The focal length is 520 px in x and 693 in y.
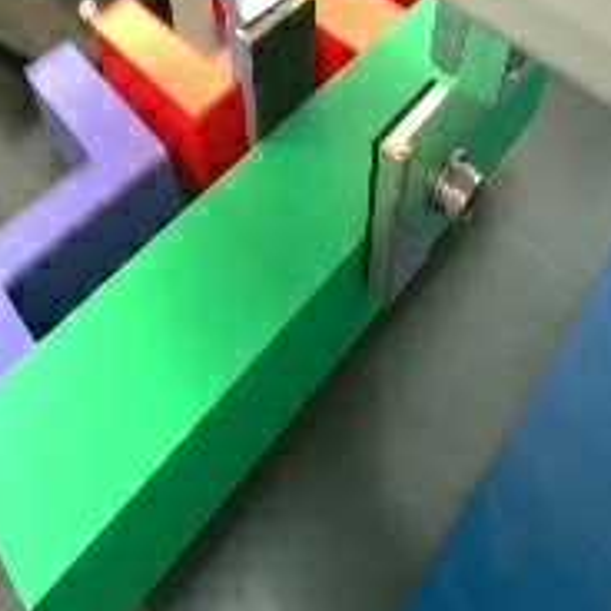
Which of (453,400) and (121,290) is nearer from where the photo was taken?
(121,290)

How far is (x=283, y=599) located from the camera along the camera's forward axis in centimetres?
14.5

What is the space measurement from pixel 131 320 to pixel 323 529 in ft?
0.236

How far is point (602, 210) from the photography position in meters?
0.208

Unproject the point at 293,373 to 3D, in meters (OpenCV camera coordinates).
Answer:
(-0.003, 0.015, 0.149)

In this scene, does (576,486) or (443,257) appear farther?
(443,257)

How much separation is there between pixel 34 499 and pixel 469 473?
121 mm

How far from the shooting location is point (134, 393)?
0.125 metres

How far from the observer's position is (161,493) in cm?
12.2

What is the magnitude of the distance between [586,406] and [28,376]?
0.139 meters

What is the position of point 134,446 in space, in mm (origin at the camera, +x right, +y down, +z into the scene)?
(-39, 25, 119)

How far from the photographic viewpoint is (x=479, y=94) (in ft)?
0.414

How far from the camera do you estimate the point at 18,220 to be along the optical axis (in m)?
0.167

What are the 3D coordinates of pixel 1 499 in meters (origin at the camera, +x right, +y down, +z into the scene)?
(-0.067, 0.032, 0.113)

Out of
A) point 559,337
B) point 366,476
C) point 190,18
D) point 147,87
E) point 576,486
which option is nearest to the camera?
point 576,486

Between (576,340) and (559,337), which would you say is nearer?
(576,340)

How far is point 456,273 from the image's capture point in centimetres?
19.4

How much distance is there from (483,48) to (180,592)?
13.3 centimetres

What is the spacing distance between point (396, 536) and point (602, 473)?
0.057 m

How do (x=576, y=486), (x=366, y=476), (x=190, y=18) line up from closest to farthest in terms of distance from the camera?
(x=576, y=486)
(x=366, y=476)
(x=190, y=18)

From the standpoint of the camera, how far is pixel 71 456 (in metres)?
0.117

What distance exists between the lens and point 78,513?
0.368 feet

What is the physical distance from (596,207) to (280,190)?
0.136 meters
